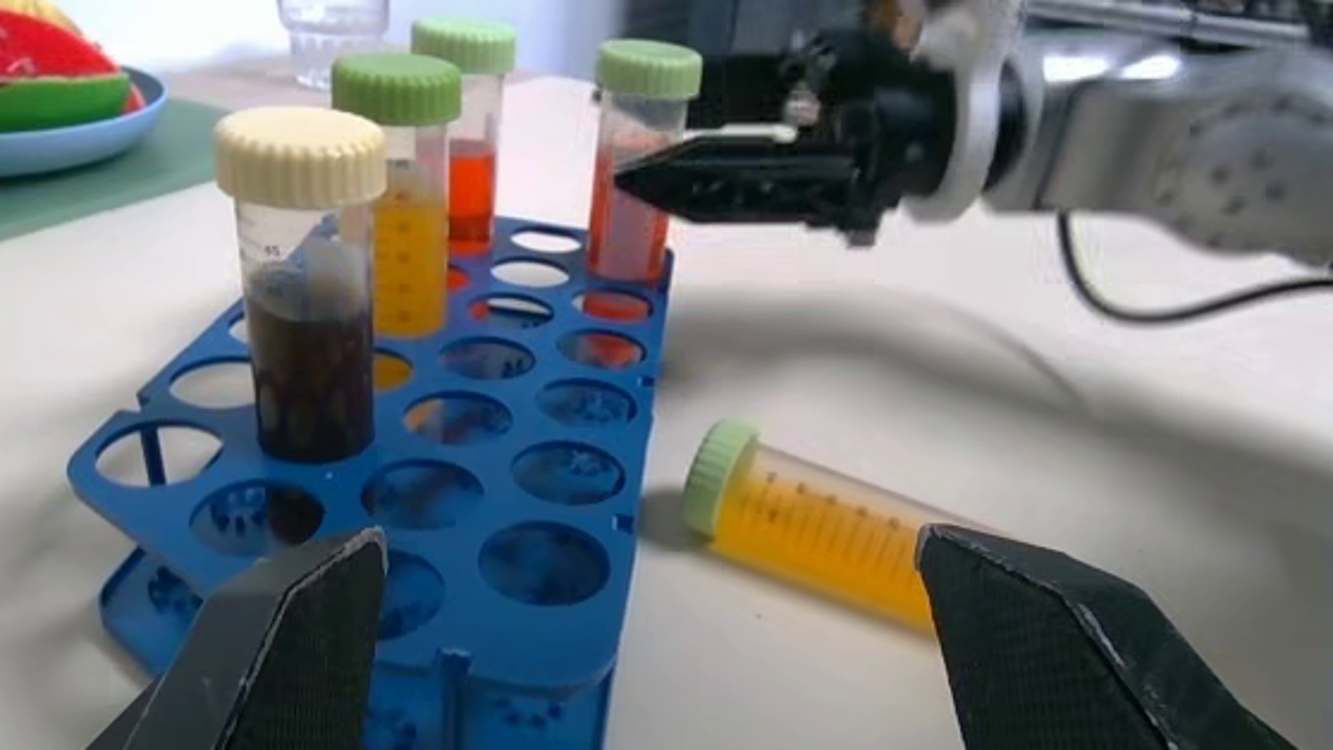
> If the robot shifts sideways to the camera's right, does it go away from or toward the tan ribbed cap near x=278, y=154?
away from
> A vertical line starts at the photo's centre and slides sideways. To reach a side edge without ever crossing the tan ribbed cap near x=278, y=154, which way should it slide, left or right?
right
